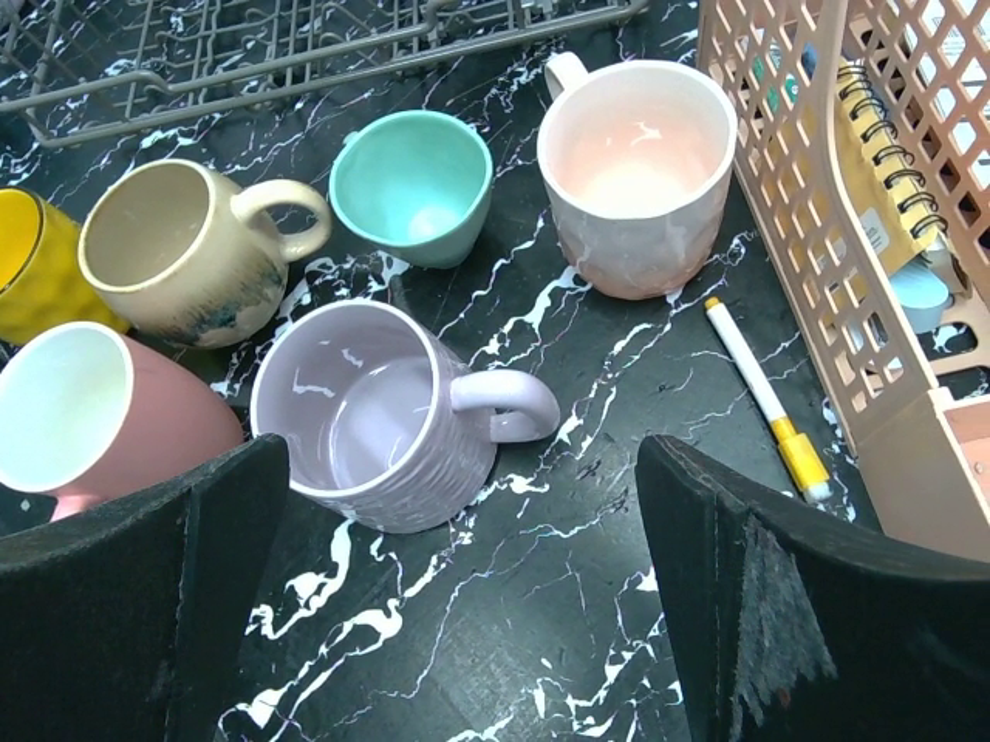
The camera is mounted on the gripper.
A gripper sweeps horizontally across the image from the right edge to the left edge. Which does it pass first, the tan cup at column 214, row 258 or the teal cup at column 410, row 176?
The teal cup
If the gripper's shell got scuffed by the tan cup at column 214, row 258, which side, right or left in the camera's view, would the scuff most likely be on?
Left
